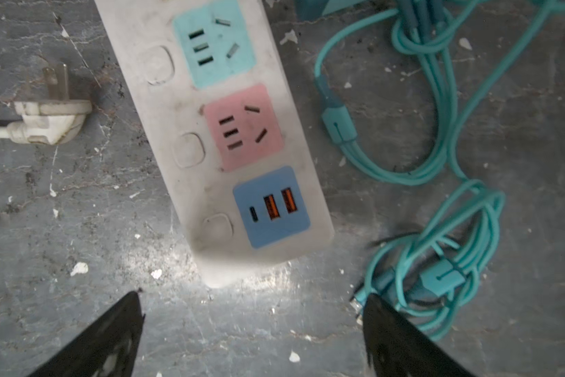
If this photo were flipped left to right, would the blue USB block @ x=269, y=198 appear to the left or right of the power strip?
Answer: left
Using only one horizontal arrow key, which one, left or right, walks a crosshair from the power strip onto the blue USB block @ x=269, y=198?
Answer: right
